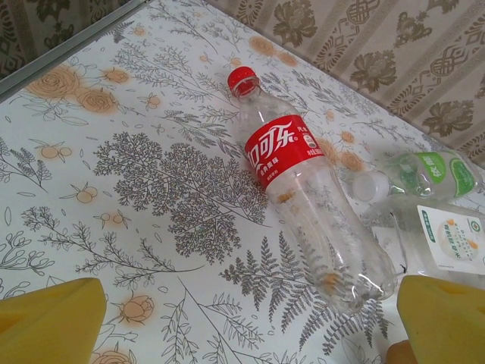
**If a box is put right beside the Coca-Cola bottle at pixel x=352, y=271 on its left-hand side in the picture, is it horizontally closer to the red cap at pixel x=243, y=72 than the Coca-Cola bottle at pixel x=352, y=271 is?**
yes

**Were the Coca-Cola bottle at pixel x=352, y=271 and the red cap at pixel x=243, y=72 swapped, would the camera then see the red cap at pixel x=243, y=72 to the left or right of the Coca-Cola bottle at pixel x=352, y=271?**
right

